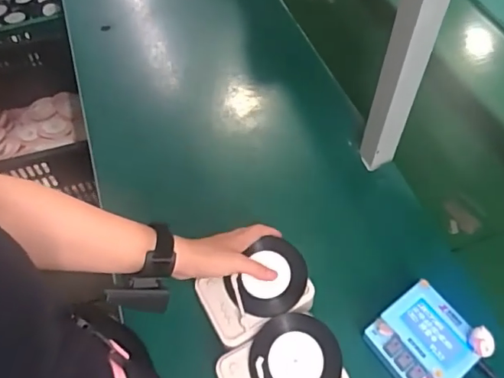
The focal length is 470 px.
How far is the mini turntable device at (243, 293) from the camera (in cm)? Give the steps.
Endpoints: (204, 311), (306, 262)
Physical size ~ 13.8 cm
Apparent size = sqrt((306 - 204)**2 + (311 - 262)**2) = 113 px
Depth = focal length * physical size / apparent size = 470 * 13.8 / 113 = 57.4 cm
